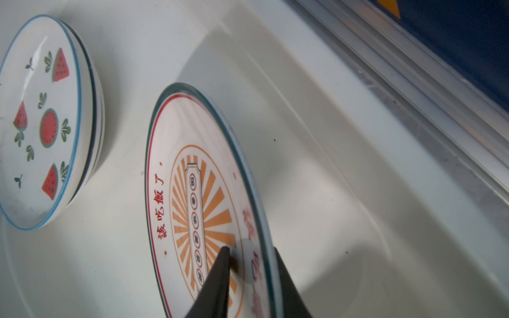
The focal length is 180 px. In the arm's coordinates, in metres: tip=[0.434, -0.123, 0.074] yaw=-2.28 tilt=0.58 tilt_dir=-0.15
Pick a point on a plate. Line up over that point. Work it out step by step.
Plate: at (45, 75)
Spot straight below the gripper: (246, 255)
Offset right in the image ≈ -0.249 m
Offset up in the image ≈ 0.135 m
Image right, in the arm's axes = (cos(yaw), sin(yaw)) = (cos(-2.28), sin(-2.28)) = (-0.651, -0.759)
Image up, in the arm's axes = (-sin(yaw), cos(yaw)) = (0.759, -0.651)
Move = offset right * image right + offset up * image up = -0.249 * (-0.651, -0.759) + 0.135 * (0.759, -0.651) = (0.265, 0.101) m
Target = tip + move = (0.434, -0.123) + (0.265, 0.101) = (0.699, -0.022) m
Distance to move = sqrt(0.265^2 + 0.101^2) = 0.284 m
Lined up before moving (within 0.02 m)? 0.284 >= 0.02, so no
